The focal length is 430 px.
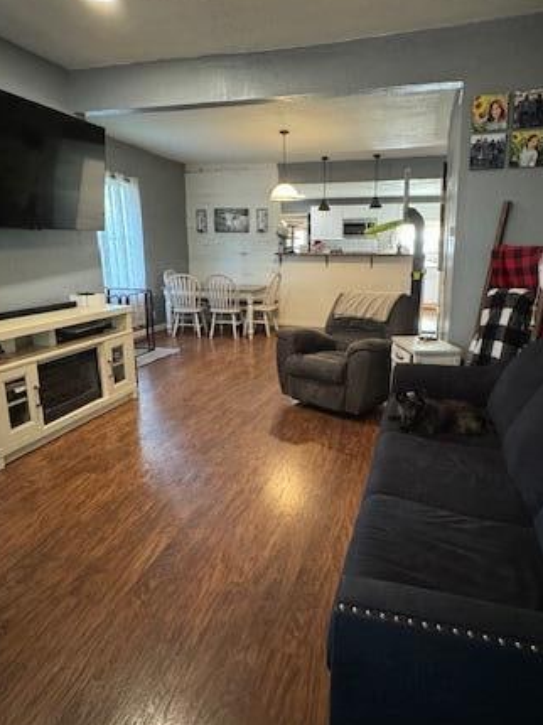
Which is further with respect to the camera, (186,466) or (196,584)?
(186,466)

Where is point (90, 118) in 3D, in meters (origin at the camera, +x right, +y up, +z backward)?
(-1.51, 2.06, -3.62)

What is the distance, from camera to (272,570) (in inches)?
65.5

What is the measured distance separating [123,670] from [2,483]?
145 cm

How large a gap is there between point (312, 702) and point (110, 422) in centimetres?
236

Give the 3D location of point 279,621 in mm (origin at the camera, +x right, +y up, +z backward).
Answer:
(34, -836, -1446)

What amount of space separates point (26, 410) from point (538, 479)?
2634 millimetres

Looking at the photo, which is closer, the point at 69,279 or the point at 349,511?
the point at 349,511

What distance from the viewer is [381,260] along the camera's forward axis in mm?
5833

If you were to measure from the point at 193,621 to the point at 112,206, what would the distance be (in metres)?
4.94

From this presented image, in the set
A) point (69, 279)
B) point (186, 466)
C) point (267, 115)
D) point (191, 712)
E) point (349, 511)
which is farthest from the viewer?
point (267, 115)

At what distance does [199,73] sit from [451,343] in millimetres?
2575

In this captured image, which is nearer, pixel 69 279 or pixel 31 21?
pixel 31 21

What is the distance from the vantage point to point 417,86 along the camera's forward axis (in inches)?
99.7

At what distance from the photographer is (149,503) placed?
2147 millimetres

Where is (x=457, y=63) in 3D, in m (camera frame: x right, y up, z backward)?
(1.13, 1.81, -2.39)

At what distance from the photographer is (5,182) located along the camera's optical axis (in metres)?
2.68

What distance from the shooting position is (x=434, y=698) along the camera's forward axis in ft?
2.48

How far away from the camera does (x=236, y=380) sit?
4.05m

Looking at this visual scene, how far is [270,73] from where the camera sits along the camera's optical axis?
2.80 m

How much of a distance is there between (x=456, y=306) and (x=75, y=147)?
287cm

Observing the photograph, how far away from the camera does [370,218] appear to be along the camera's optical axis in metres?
6.66

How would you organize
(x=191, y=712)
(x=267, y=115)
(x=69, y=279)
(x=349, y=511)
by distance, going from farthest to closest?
(x=267, y=115) → (x=69, y=279) → (x=349, y=511) → (x=191, y=712)
